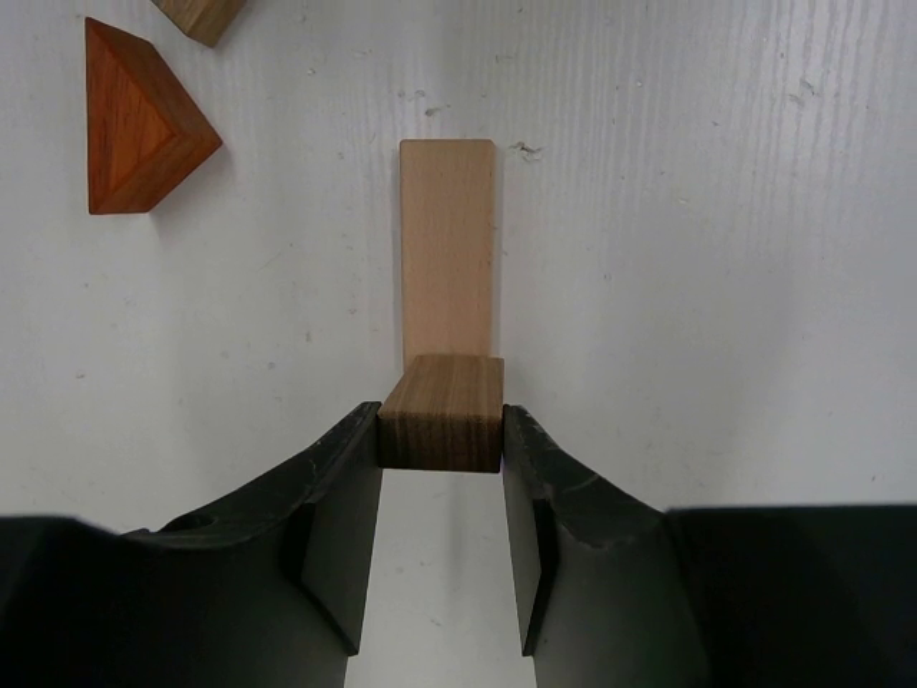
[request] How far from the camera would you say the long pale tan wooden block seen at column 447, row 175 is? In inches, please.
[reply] 7.0in
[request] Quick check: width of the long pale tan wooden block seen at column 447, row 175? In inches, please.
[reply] 1.2in
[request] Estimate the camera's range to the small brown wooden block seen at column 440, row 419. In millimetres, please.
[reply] 136mm
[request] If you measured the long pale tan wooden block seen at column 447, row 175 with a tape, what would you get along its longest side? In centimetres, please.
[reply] 6.9cm
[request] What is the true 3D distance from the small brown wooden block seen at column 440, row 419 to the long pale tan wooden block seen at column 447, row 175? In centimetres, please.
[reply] 8.3cm
